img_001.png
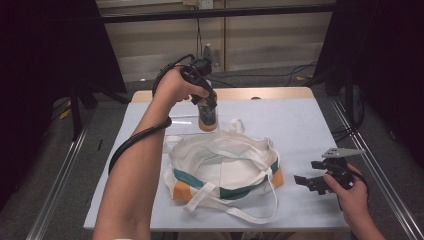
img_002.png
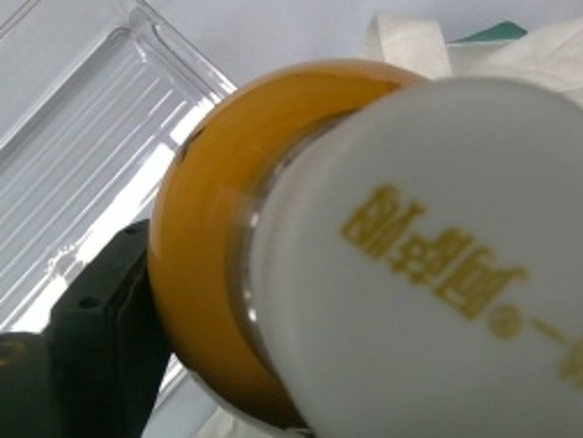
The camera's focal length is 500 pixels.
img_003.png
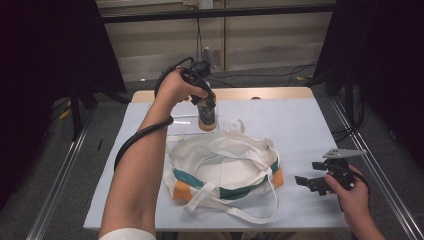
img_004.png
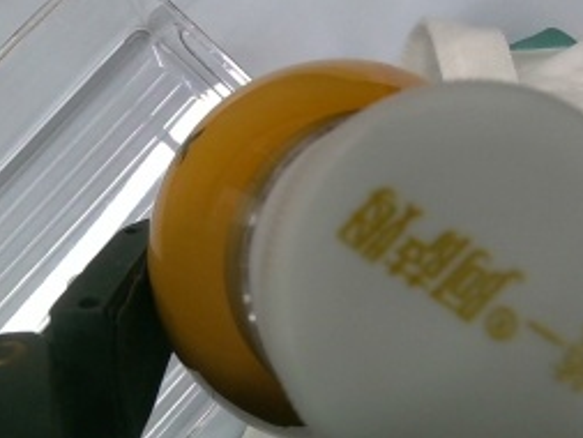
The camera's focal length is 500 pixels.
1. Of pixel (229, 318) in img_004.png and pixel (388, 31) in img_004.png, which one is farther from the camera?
Pixel (388, 31) in img_004.png
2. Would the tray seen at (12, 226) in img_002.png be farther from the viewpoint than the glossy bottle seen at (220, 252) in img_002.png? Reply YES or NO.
YES
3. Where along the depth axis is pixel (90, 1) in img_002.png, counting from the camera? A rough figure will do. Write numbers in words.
Eleven inches
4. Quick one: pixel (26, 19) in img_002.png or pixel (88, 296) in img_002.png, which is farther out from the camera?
Pixel (26, 19) in img_002.png
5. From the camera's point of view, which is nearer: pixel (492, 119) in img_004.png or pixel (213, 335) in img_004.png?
Pixel (492, 119) in img_004.png
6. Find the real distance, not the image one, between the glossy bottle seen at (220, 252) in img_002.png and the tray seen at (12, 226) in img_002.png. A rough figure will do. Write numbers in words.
Ten inches
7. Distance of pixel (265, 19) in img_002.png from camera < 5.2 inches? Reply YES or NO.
NO
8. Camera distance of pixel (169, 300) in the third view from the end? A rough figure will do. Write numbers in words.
Three inches
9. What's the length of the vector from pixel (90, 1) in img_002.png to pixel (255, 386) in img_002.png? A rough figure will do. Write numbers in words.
Eleven inches
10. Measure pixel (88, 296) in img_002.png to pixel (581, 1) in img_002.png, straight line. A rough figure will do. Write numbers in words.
Fourteen inches
